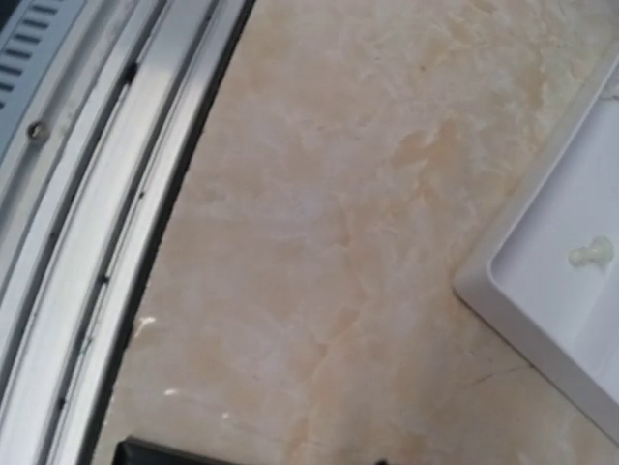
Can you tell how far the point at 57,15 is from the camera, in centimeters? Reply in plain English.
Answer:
The range from the camera to the point at 57,15 is 25.5 centimeters.
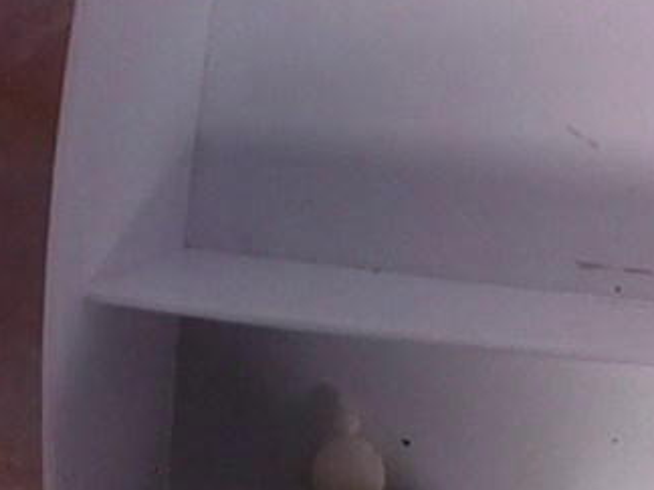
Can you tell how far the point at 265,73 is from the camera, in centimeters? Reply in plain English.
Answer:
The range from the camera to the point at 265,73 is 9.2 centimeters.
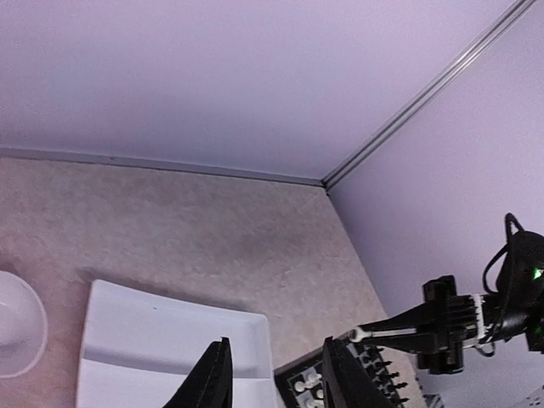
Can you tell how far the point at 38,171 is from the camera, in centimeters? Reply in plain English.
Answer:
The range from the camera to the point at 38,171 is 37.1 centimeters.
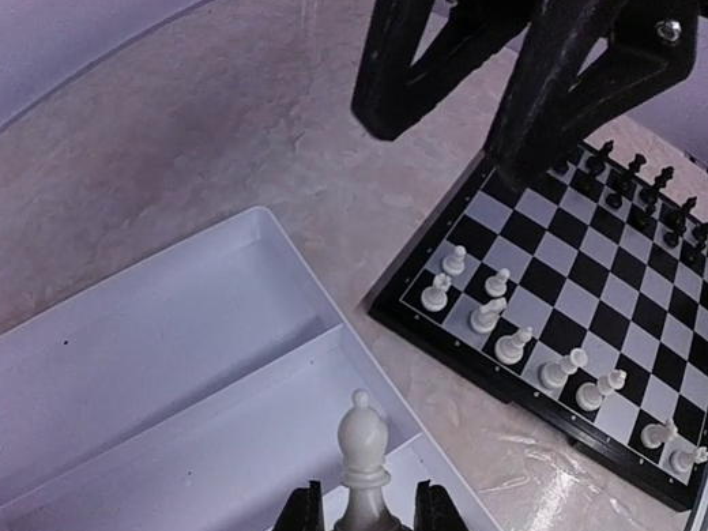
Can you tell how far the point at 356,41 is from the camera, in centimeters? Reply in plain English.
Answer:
The range from the camera to the point at 356,41 is 50.9 centimeters.
